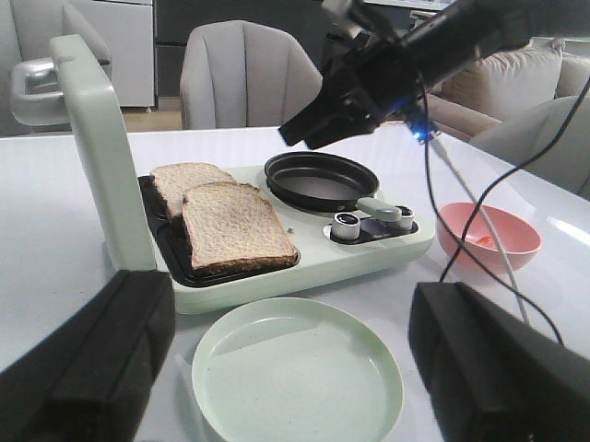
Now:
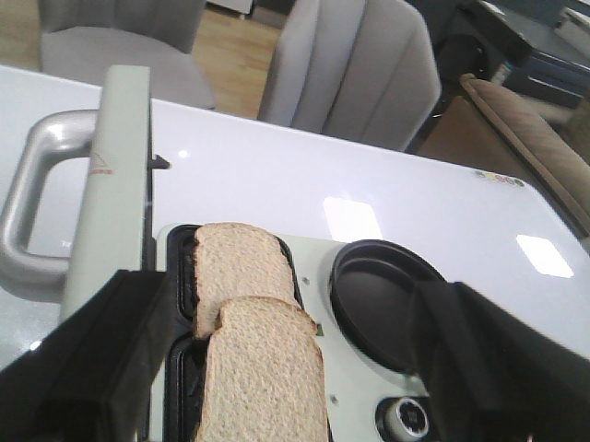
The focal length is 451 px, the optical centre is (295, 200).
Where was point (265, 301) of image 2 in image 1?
[215, 185]
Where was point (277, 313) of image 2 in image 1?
[227, 189]
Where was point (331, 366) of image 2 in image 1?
[282, 219]
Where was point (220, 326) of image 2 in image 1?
[187, 201]
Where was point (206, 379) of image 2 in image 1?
[188, 228]
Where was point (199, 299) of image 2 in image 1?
[167, 201]
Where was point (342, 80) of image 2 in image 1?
[247, 105]
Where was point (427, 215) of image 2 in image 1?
[340, 152]
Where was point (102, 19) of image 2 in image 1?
[23, 130]
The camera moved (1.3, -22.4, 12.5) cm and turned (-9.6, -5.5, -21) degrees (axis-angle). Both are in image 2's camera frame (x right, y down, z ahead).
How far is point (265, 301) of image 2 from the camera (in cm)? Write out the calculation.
Match in image 1: (215, 185)
Lens distortion: small
Without the rotation = (215, 185) rotated by (9.6, 5.5, 21) degrees = (281, 90)
Disparity in y = 90 − 301 = -211 px
Pixels from centre = 90 − 200 = -110 px
Depth = (focal length × move down − pixels from centre × move ahead) / disparity = (451 × (-22.4) − (-110) × 12.5) / (-211) = (-10102.4 − (-1375)) / (-211) = -8727.4 / (-211) = 41.4 cm
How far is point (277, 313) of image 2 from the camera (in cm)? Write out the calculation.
Match in image 1: (227, 189)
Lens distortion: small
Without the rotation = (227, 189) rotated by (9.6, 5.5, 21) degrees = (291, 98)
Disparity in y = 98 − 313 = -215 px
Pixels from centre = 98 − 200 = -102 px
Depth = (focal length × move down − pixels from centre × move ahead) / disparity = (451 × (-22.4) − (-102) × 12.5) / (-215) = (-10102.4 − (-1275)) / (-215) = -8827.4 / (-215) = 41.1 cm
